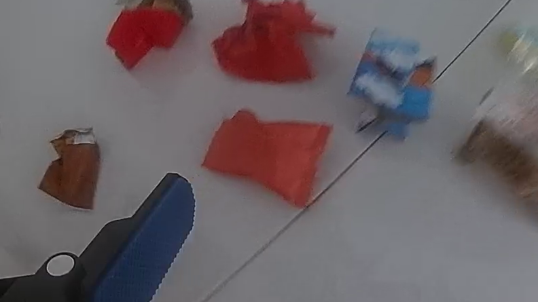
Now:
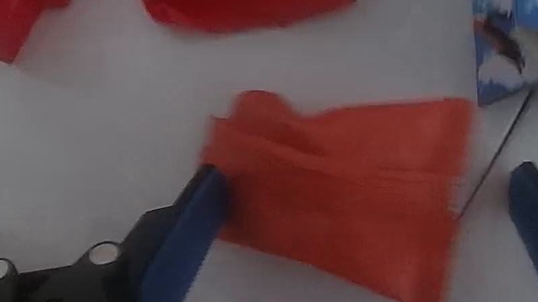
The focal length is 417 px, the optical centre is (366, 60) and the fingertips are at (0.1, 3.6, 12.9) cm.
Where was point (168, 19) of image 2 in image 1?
[227, 69]
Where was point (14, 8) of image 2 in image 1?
[140, 42]
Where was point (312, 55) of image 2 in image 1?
[288, 98]
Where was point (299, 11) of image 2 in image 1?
[286, 78]
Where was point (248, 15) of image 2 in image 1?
[264, 74]
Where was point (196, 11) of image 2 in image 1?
[241, 68]
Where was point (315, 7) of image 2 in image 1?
[293, 77]
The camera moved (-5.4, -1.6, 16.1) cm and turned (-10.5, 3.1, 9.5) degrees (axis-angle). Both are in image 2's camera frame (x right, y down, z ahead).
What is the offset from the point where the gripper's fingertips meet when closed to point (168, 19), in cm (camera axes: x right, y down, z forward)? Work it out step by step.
Same point in image 1: (227, 69)
Lens distortion: too large to triangulate
Estimated depth ~ 13.7 cm
Right of the camera ~ -7.1 cm
Down from the camera ~ -1.5 cm
From the fingertips = (right, down, depth) - fingertips = (-7.1, -1.5, 13.7) - (0.1, 3.6, 12.9) = (-7.2, -5.1, 0.8) cm
If I closed now, would that point be between the fingertips? no
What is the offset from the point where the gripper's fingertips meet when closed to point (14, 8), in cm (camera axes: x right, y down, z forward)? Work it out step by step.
Same point in image 1: (140, 42)
Lens distortion: too large to triangulate
Estimated depth ~ 13.6 cm
Right of the camera ~ -15.7 cm
Down from the camera ~ -2.3 cm
From the fingertips = (right, down, depth) - fingertips = (-15.7, -2.3, 13.6) - (0.1, 3.6, 12.9) = (-15.8, -5.9, 0.7) cm
If I closed now, would that point be between the fingertips? no
